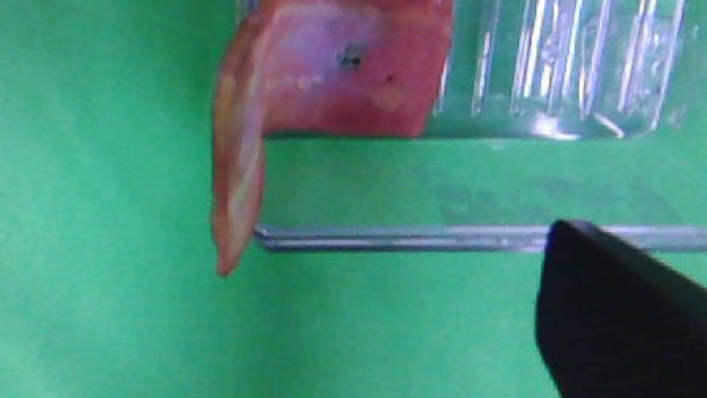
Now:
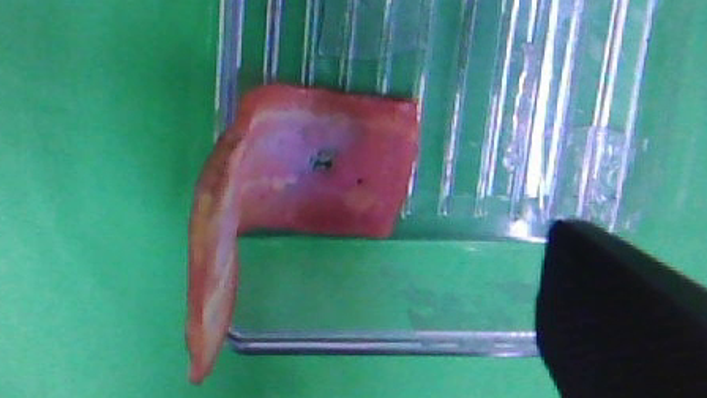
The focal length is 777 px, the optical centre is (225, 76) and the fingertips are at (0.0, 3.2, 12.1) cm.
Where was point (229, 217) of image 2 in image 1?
[253, 108]
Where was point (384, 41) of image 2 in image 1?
out of view
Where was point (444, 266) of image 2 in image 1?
[478, 164]
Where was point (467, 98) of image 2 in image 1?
out of view
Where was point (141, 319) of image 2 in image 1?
[165, 222]
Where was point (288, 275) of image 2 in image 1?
[315, 175]
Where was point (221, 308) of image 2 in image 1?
[247, 201]
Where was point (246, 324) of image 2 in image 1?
[273, 223]
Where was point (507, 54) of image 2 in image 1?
out of view
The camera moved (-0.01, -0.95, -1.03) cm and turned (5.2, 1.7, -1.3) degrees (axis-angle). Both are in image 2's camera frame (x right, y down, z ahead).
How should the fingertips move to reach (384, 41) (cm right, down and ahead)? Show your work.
Match in image 1: out of view, so can't triangulate
Depth ≈ 22.3 cm
Right of the camera = (x - centre x) * depth / focal length = (384 - 225) * 22.3 / 777 = 4.6 cm
Down from the camera = (y - centre y) * depth / focal length = (41 - 76) * 22.3 / 777 = -1.0 cm
Offset = (right, down, depth) - fingertips = (4.6, -1.0, 22.3) - (0.0, 3.2, 12.1) = (4.6, -4.2, 10.2) cm
Between the fingers? no
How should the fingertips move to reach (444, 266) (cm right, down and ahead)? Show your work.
Match in image 1: (478, 164)
Lens distortion: small
Without the rotation = (478, 164) rotated by (-5.2, -1.7, 1.3) degrees = (453, 241)
Parallax in y = 241 - 266 = -25 px
Pixels from centre = 241 - 76 = 165 px
Depth = (focal length * move down - pixels from centre * move ahead) / parallax = (777 * (-0.95) - 165 * (-1.03)) / (-25) = (-738.15 - (-169.95)) / (-25) = -568.2 / (-25) = 22.7 cm
Right of the camera = (x - centre x) * depth / focal length = (444 - 225) * 22.7 / 777 = 6.4 cm
Down from the camera = (y - centre y) * depth / focal length = (266 - 76) * 22.7 / 777 = 5.6 cm
Offset = (right, down, depth) - fingertips = (6.4, 5.6, 22.7) - (0.0, 3.2, 12.1) = (6.4, 2.4, 10.6) cm
Between the fingers? no
